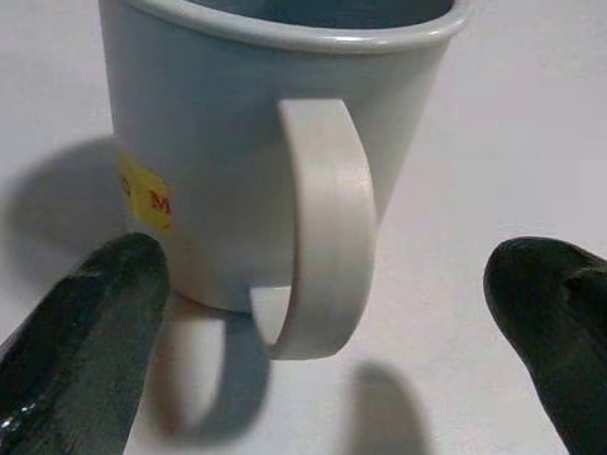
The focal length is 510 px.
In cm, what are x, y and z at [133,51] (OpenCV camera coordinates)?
(-3.2, -3.4, 9.6)

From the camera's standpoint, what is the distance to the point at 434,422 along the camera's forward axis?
0.126m

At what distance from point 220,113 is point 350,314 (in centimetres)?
4.3

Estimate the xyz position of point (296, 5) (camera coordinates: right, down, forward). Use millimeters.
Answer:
(-2, -66, 150)

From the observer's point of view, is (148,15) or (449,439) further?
(449,439)

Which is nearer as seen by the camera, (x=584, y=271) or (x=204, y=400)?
(x=584, y=271)

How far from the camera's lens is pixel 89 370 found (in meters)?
0.066

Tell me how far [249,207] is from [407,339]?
0.064 metres

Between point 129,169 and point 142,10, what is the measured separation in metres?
0.043

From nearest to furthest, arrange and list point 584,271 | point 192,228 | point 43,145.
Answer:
point 584,271 < point 192,228 < point 43,145

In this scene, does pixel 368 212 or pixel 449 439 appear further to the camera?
pixel 449 439

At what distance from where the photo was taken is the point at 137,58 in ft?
0.318

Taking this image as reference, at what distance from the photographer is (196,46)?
87 millimetres

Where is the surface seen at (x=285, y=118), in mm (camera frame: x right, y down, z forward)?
(-3, -19, 88)

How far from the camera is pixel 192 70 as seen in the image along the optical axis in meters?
0.091

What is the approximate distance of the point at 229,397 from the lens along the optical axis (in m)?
0.123

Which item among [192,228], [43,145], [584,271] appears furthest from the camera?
[43,145]

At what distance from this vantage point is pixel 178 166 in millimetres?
107

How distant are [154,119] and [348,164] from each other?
0.044 meters

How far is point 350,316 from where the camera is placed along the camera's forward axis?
8.5cm

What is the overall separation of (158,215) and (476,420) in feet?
0.303

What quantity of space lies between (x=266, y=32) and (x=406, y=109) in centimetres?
4.0

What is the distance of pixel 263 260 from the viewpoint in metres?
0.120
